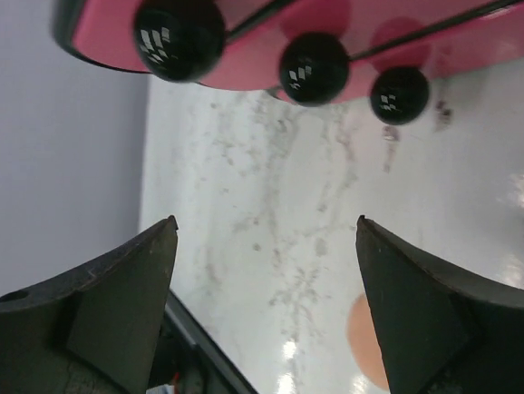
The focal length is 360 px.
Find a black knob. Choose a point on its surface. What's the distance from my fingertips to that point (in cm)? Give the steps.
Where the fingertips would meet: pixel (266, 226), depth ≈ 14.9 cm
Black knob: pixel (179, 24), depth ≈ 10.6 cm
Forward = object depth − fingertip depth = 10.6 − 14.9 = -4.3 cm
Right of the fingertips ≈ -2.6 cm
Down from the fingertips ≈ -6.7 cm
Distance = √(forward² + right² + down²) = √((-4.3)² + (-2.6)² + (-6.7)²) = 8.4 cm
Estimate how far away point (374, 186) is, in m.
0.24
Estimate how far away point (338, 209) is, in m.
0.26
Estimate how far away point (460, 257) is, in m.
0.19
